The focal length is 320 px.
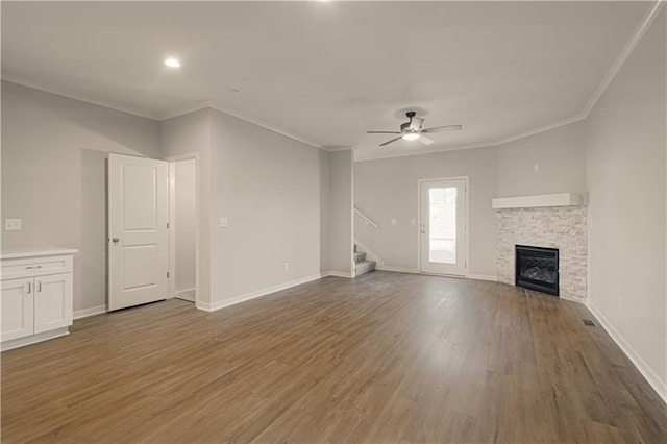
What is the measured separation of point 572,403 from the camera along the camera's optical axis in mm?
2170

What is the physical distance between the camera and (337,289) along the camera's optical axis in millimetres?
5645

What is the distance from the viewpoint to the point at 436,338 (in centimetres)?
337

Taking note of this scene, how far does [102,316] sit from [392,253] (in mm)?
5689

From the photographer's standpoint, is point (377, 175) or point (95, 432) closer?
point (95, 432)

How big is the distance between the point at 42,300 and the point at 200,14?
10.3ft

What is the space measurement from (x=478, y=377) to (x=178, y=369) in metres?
2.48

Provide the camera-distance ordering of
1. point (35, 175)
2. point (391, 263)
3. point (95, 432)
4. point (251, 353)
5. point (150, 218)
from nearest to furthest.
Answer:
point (95, 432) < point (251, 353) < point (35, 175) < point (150, 218) < point (391, 263)

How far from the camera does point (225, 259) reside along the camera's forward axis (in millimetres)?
4473

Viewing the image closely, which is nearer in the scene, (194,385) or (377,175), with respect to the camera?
(194,385)

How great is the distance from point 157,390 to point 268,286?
291 centimetres

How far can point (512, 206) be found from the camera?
5773 millimetres

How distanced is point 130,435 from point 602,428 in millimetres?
2832

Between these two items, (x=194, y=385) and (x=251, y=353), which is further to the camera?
(x=251, y=353)

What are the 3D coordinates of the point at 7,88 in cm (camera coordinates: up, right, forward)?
(147, -357, 345)

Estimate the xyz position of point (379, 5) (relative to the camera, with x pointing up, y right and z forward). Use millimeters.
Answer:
(1562, 335, 2275)

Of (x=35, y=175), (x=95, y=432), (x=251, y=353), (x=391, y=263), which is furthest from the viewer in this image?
(x=391, y=263)

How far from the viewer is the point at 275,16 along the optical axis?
2.40m

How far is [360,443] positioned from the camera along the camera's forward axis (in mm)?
1784

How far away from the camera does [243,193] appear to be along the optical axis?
4.76 meters

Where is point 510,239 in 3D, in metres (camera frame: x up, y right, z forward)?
(-0.33, 3.36, 6.00)

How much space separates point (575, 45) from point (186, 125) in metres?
4.59

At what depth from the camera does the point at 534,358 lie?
2.89 m
